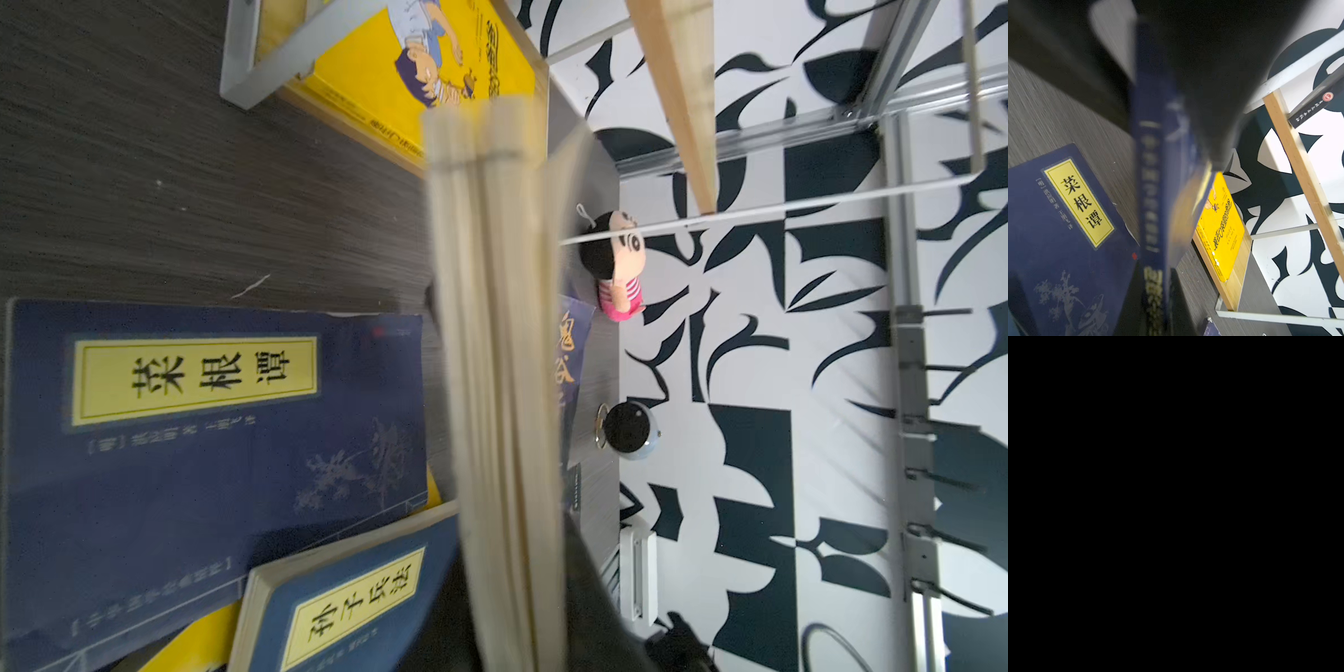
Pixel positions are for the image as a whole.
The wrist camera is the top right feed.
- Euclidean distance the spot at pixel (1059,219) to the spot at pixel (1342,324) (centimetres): 35.4
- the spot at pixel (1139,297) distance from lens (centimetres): 7.0
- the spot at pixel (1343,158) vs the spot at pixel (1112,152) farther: spot at pixel (1343,158)
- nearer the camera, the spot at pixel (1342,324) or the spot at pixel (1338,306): spot at pixel (1342,324)
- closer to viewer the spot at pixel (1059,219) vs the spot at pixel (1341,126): spot at pixel (1059,219)
